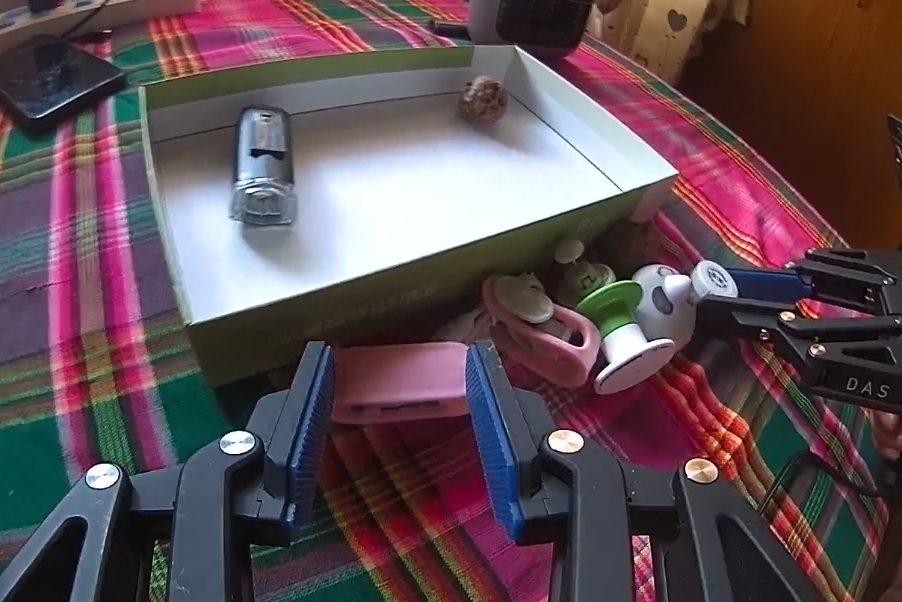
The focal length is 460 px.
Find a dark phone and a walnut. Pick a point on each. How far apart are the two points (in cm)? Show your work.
Dark phone: pixel (51, 76), depth ≈ 23.4 cm
Walnut: pixel (483, 99), depth ≈ 25.4 cm
Offset across the image ≈ 28.6 cm
Depth offset = 25.4 - 23.4 = 2.0 cm
Straight-line distance = sqrt(offset across the image^2 + depth offset^2) = sqrt(28.6^2 + 2.0^2) = 28.7 cm
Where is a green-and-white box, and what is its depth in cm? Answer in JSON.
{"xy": [593, 132], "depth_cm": 25.8}
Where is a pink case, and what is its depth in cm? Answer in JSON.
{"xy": [399, 390], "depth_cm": 12.2}
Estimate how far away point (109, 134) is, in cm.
21.2
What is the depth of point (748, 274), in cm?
18.5
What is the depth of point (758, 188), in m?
0.306
